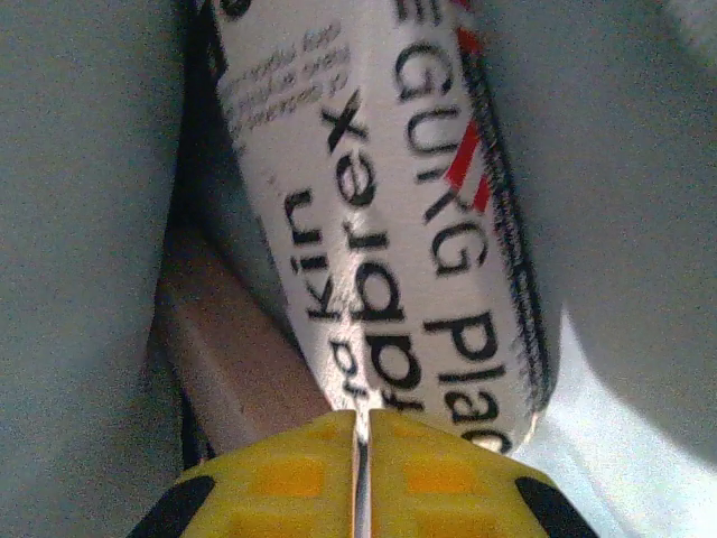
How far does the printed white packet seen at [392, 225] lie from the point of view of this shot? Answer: 7.7 centimetres
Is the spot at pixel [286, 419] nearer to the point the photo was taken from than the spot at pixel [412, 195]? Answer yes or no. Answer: No
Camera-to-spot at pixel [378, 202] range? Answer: 7.6 centimetres
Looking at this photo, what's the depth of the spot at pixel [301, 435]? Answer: 7.7 centimetres
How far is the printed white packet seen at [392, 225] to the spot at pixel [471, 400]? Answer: 3.8 centimetres
